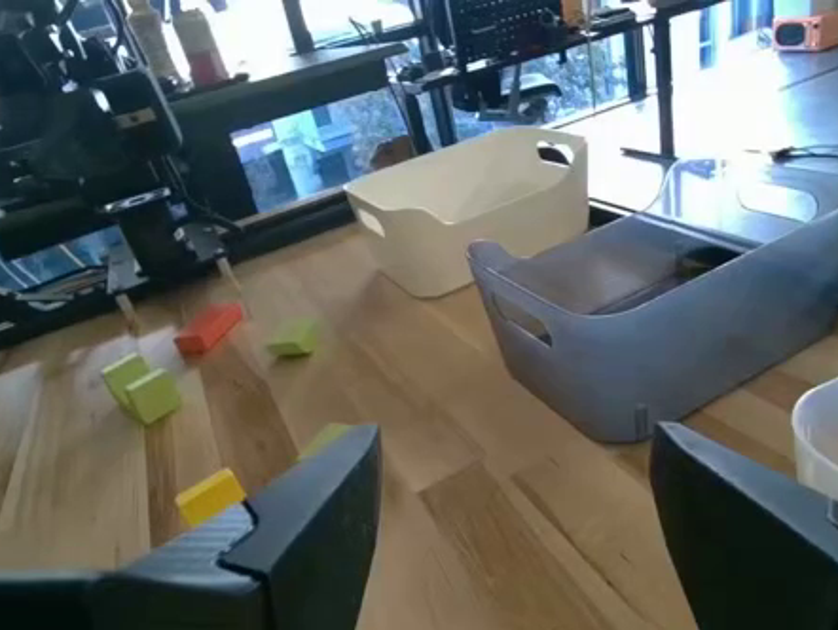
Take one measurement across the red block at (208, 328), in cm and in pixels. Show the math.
True span ≈ 6.3 cm
Edges: (183, 352), (234, 304)
Span in pixels = √((234 − 183)² + (352 − 304)²) = 70 px
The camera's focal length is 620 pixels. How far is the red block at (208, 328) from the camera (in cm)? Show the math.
Distance = focal length × true span ÷ span in pixels = 620 × 6.3 ÷ 70 = 55.8 cm
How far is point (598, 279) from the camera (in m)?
0.429
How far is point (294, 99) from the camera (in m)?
1.076
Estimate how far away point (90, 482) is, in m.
0.387
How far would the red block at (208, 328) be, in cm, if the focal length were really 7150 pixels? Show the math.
Distance = focal length × true span ÷ span in pixels = 7150 × 6.3 ÷ 70 = 643.5 cm
